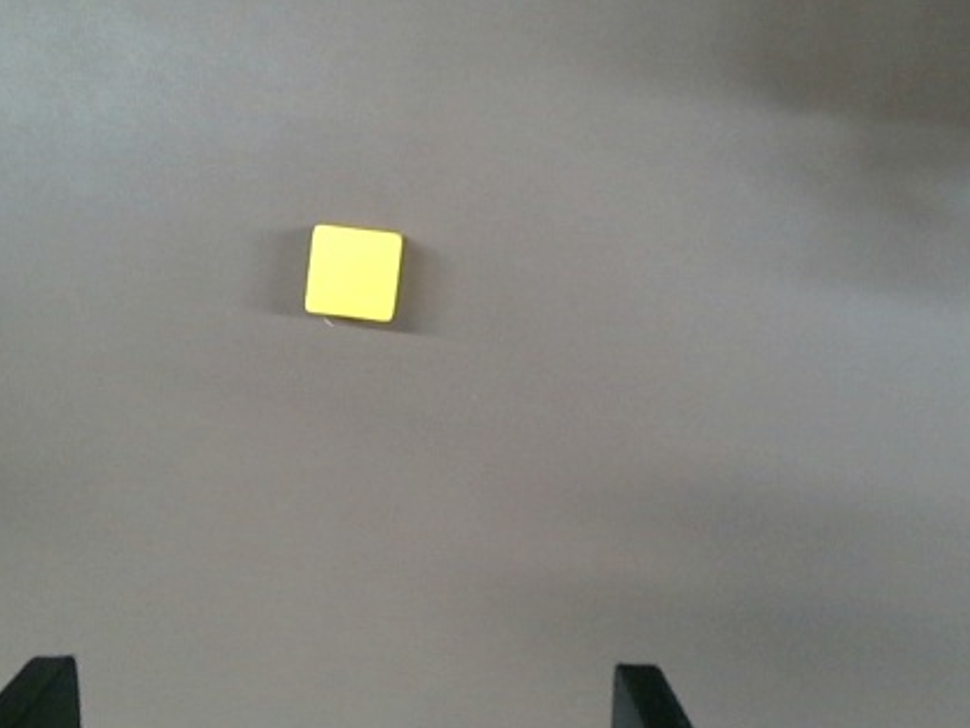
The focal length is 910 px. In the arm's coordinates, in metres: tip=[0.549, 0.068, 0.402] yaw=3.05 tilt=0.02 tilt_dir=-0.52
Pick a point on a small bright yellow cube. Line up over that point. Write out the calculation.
Small bright yellow cube: pixel (353, 259)
Going straight down, the gripper lands at: (403, 381)
Gap right in the image ~ -0.026 m
Gap up in the image ~ 0.076 m
Image right, in the arm's axes = (cos(yaw), sin(yaw)) = (cos(3.05), sin(3.05)) = (-0.996, 0.091)
Image up, in the arm's axes = (-sin(yaw), cos(yaw)) = (-0.091, -0.996)
Move = gap right * image right + gap up * image up = -0.026 * (-0.996, 0.091) + 0.076 * (-0.091, -0.996) = (0.019, -0.078) m
Goal = tip + move = (0.549, 0.068) + (0.019, -0.078) = (0.568, -0.010) m
Distance to move = sqrt(0.019**2 + (-0.078)**2) = 0.080 m
Lined up already (within 0.02 m)? 0.080 >= 0.02, so no
